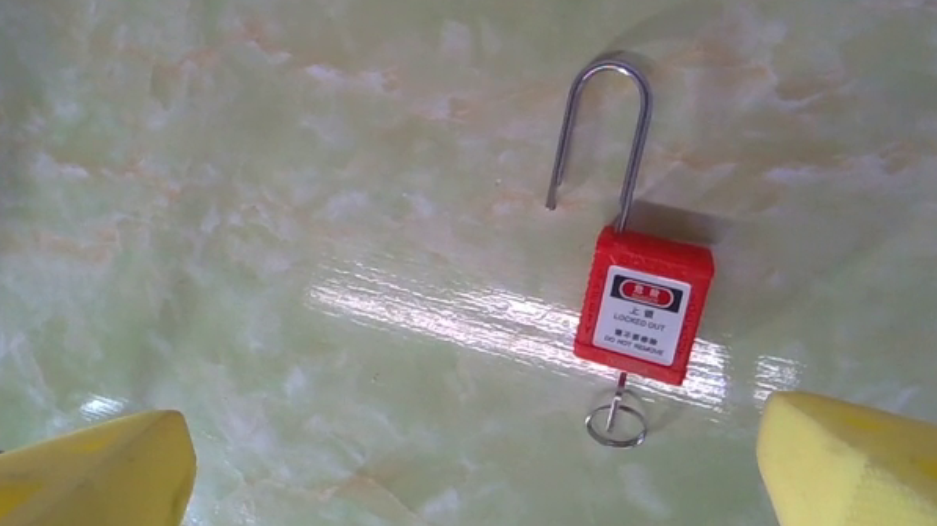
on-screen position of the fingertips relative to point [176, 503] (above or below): Above.
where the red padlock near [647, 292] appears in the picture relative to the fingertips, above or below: Above.
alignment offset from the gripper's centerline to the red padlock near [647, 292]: 0.061 m to the right, 0.045 m down.
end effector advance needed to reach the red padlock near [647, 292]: 0.103 m.
